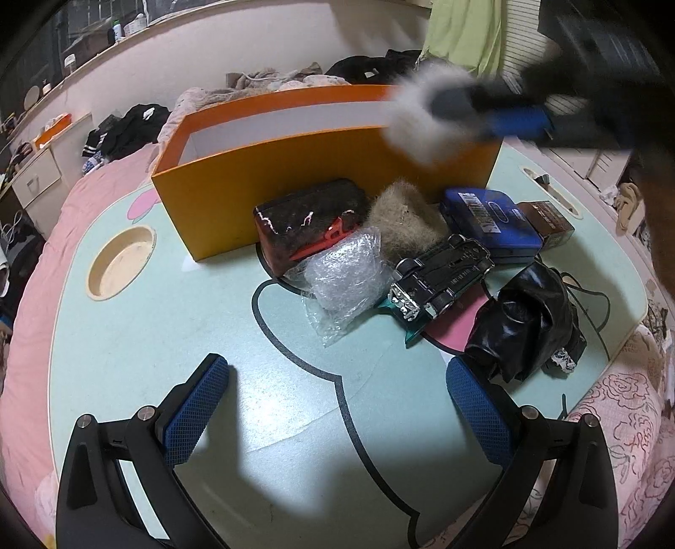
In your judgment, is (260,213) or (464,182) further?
(464,182)

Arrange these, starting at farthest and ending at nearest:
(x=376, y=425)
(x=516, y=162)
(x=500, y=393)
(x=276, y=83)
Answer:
(x=276, y=83), (x=516, y=162), (x=376, y=425), (x=500, y=393)

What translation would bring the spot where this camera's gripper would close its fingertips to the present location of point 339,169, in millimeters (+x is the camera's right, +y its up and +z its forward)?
(3, 98, 3)

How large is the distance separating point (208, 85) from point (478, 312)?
1.347 metres

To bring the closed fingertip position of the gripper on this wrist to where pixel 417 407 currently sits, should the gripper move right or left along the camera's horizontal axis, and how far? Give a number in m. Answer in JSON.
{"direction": "right", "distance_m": 0.037}

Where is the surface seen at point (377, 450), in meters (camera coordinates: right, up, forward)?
(0.018, -0.070, 0.091)

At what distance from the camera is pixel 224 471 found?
83 millimetres

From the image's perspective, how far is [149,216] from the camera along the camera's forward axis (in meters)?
0.189

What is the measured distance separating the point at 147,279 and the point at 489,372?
20.8cm

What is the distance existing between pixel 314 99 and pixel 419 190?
136 mm

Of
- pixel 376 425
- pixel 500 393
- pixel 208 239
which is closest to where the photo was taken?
pixel 500 393

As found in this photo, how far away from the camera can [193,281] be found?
0.144 metres

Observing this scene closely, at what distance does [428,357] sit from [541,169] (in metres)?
0.359

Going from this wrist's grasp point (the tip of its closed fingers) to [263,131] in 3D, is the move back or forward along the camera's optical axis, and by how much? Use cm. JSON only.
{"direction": "forward", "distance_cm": 7.2}

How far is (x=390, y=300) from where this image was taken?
11.6 cm

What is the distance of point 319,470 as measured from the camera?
0.282 feet

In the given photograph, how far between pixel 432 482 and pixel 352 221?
12.8 cm

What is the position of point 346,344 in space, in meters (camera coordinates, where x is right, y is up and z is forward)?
(0.005, -0.029, 0.121)

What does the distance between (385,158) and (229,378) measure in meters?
0.145

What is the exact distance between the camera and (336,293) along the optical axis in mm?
116

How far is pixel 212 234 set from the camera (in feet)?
0.470

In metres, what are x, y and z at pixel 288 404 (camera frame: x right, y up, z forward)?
(-0.021, -0.053, 0.103)

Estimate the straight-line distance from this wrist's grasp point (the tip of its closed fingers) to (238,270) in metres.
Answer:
0.074

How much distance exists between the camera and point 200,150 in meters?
0.191

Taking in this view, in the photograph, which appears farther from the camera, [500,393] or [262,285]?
[262,285]

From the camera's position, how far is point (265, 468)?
0.280 feet

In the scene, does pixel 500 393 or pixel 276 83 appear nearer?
pixel 500 393
